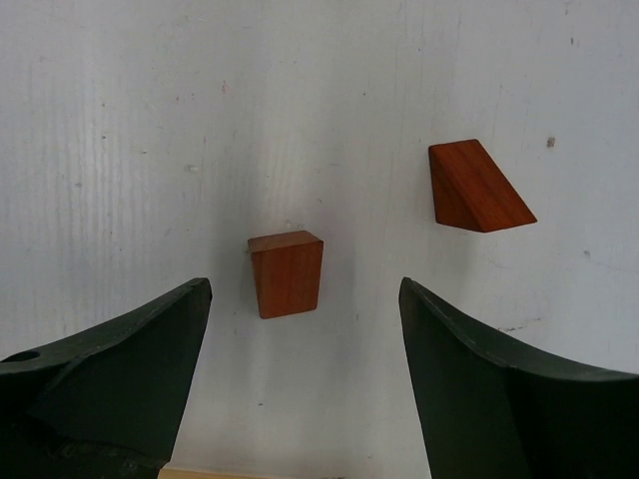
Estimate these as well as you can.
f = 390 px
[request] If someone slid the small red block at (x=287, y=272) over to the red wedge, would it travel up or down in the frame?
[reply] Up
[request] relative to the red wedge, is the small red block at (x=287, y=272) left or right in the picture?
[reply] Left
